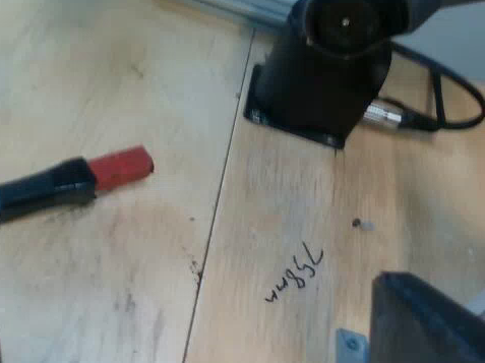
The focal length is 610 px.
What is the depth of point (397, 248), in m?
0.494
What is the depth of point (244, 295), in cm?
43.1
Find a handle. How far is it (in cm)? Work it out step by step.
Location: (68, 183)
Edges: (37, 172), (49, 206)
Size in the image = sqrt((49 - 37)**2 + (206 - 172)**2) = 36 px
Physical size ~ 2.5 cm
Distance = focal length * physical size / size in the image = 610 * 2.5 / 36 = 42.4 cm
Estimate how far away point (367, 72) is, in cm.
49.2
